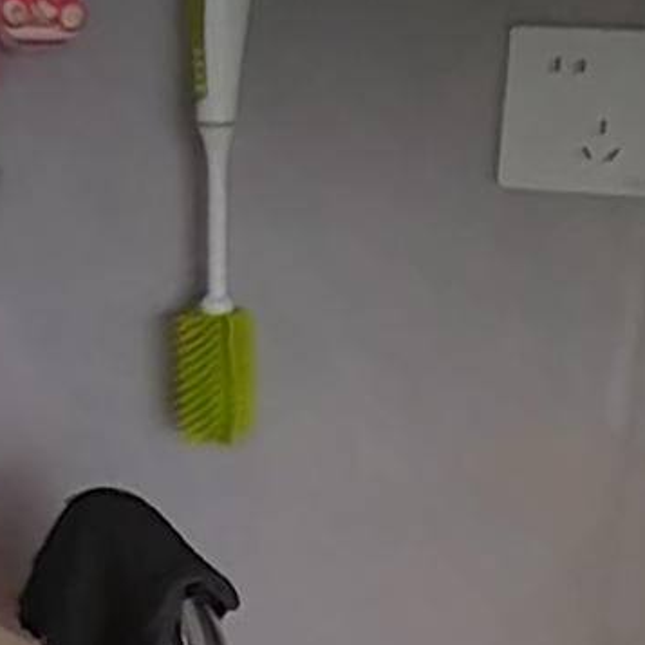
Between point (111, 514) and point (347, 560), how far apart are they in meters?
0.22

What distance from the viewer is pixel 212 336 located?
643 mm

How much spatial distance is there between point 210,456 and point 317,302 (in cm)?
12.2

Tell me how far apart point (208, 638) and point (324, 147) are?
0.966 feet

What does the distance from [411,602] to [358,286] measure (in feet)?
0.66

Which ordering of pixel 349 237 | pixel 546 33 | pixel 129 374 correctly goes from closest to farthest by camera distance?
1. pixel 546 33
2. pixel 349 237
3. pixel 129 374

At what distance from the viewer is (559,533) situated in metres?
0.71

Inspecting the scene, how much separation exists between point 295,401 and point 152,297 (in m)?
0.11

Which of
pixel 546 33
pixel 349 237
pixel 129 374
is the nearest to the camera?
pixel 546 33

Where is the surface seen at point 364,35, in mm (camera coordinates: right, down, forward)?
(23, -162, 642)

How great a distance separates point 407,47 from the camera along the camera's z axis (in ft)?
2.14

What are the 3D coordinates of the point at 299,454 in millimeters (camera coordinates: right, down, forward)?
(-15, 84, 730)

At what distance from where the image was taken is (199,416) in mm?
666

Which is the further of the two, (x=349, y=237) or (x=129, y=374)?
(x=129, y=374)

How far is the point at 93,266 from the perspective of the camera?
0.70m

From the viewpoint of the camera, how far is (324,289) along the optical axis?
69.7 cm

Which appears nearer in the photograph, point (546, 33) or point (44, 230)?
point (546, 33)

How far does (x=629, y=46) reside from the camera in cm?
60.6

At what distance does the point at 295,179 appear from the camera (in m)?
0.66

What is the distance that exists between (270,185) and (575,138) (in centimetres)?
17.2

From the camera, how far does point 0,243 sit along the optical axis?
682 mm

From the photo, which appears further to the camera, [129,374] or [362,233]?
[129,374]

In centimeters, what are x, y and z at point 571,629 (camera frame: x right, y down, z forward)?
(15.2, 18.7, 70.5)
